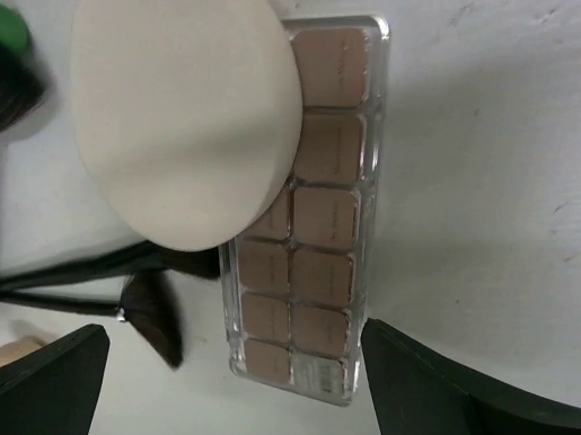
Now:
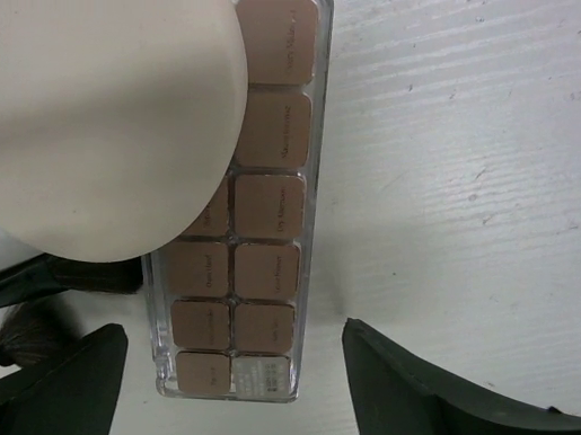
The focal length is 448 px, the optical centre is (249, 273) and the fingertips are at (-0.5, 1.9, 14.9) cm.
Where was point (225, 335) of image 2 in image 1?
[286, 331]
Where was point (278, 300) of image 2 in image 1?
[333, 306]
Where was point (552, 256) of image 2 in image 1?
out of view
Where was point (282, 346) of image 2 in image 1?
[336, 350]
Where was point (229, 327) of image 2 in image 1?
[289, 323]
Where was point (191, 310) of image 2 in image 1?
[257, 302]
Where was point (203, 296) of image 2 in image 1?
[267, 292]
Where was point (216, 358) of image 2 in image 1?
[277, 350]
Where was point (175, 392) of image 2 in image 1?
[245, 373]
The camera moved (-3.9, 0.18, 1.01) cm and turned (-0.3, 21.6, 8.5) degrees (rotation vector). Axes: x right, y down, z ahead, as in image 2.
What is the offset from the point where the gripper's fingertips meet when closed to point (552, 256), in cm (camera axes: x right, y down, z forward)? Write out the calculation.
Same point in image 1: out of view, so can't triangulate
Depth ≈ 14.1 cm
Right of the camera ≈ 9.7 cm
Down from the camera ≈ -0.6 cm
From the fingertips = (right, down, depth) − fingertips = (9.7, -0.6, 14.1) − (-0.5, 1.9, 14.9) = (10.2, -2.5, -0.8) cm
If I closed now, would that point be between the fingertips? no
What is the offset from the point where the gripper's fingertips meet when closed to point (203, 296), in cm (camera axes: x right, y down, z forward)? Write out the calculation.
Same point in image 1: (267, 292)
Lens distortion: small
Corrected for the turn = (267, 292) rotated by (0.3, -21.6, -8.5) degrees = (95, 301)
Shift in x = 95 − 203 = -108 px
Pixels from centre = 95 − 249 = -154 px
Depth = (focal length × move right − pixels from centre × move ahead) ÷ shift = (448 × (-3.9) − (-154) × 1.01) ÷ (-108) = (-1747.2 − (-155.54)) ÷ (-108) = -1591.66 ÷ (-108) = 14.7 cm
Right of the camera = (x − centre x) × depth ÷ focal length = (203 − 249) × 14.7 ÷ 448 = -1.5 cm
Down from the camera = (y − centre y) × depth ÷ focal length = (296 − 273) × 14.7 ÷ 448 = 0.8 cm
From the fingertips = (right, down, depth) − fingertips = (-1.5, 0.8, 14.7) − (-0.5, 1.9, 14.9) = (-1.0, -1.1, -0.2) cm
If I closed now, would that point be between the fingertips? maybe
